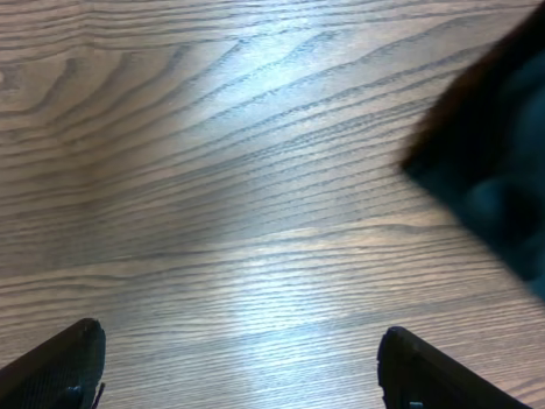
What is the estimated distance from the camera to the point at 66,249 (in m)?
0.225

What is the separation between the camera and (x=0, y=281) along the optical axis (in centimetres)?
22.2

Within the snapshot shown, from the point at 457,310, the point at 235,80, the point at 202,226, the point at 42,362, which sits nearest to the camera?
the point at 42,362

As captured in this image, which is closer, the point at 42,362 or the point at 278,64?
the point at 42,362

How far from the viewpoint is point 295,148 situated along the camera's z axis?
0.236 meters

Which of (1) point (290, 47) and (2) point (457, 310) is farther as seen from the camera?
(2) point (457, 310)

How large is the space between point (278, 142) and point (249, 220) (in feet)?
0.172

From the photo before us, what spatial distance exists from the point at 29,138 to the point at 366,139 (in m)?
0.200

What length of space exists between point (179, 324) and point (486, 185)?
0.227 m

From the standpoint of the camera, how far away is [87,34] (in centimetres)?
19.6

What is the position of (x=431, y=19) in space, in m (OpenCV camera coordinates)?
(0.094, -0.110, 0.230)

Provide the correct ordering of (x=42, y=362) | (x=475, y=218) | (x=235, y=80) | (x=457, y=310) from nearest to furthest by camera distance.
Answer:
(x=42, y=362) → (x=235, y=80) → (x=475, y=218) → (x=457, y=310)

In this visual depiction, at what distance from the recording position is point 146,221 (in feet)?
0.754

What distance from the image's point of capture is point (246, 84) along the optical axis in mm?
219

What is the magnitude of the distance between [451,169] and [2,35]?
0.278 metres

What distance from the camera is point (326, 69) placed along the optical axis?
22.6 centimetres

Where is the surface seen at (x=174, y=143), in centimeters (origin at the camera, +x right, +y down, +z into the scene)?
(-5.8, -3.6, 22.0)

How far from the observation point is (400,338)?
8.8 cm

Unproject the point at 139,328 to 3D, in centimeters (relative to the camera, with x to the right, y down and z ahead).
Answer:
(-9.0, 8.3, 24.9)

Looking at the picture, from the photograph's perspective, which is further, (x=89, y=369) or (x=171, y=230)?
(x=171, y=230)

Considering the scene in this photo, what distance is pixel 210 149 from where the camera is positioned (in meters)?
0.226

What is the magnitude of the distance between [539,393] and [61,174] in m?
0.413

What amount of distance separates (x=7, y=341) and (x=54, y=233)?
84 millimetres
